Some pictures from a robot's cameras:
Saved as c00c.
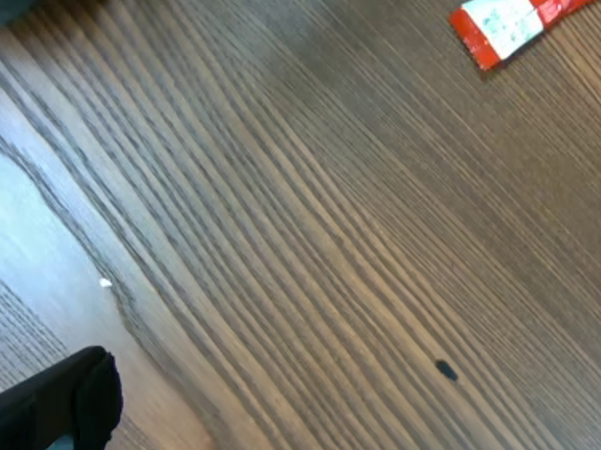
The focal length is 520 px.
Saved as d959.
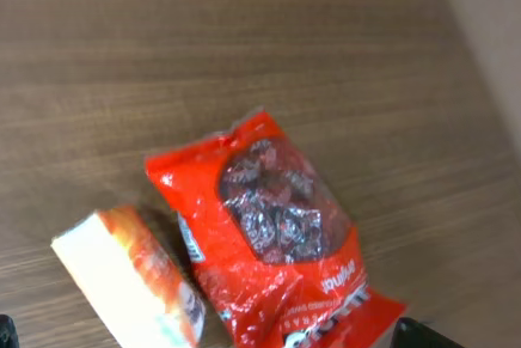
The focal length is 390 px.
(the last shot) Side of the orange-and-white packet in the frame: left.
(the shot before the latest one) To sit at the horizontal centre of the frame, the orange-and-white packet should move left.
